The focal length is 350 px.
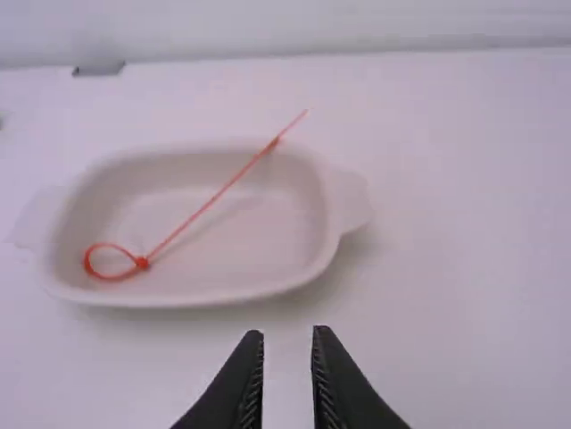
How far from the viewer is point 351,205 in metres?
0.244

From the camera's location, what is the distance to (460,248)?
0.857 ft

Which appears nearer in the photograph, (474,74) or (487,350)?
(487,350)

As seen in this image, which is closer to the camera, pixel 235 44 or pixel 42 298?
pixel 42 298

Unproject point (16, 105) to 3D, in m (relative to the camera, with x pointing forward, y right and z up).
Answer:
(0.414, -0.323, 0.135)

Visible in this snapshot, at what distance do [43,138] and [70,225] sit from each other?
7.39 inches

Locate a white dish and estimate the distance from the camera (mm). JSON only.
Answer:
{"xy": [343, 201], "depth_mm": 243}

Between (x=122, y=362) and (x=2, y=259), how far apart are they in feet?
0.457

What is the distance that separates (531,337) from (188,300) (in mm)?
210

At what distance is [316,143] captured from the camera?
1.151 ft

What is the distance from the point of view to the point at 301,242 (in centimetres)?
26.2

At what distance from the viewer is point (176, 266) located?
25.4cm

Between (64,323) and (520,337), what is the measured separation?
0.292 meters

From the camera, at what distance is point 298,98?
409 millimetres

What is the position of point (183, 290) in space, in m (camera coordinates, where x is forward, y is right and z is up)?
(0.240, -0.071, -0.050)

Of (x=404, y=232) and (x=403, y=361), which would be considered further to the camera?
(x=404, y=232)

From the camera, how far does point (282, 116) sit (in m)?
0.385

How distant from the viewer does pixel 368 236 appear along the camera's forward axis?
27.0 cm
